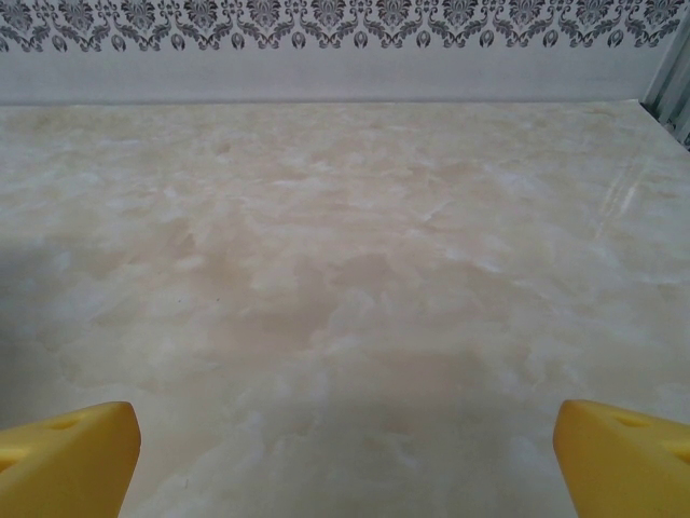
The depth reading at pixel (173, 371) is 20.2 cm.
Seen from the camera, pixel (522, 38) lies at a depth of 39.9 cm.
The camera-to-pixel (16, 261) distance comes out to 25.8 cm.
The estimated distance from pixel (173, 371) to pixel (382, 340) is 10.2 cm.
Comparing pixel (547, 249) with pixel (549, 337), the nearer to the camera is pixel (549, 337).
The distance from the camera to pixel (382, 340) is 21.3 cm.
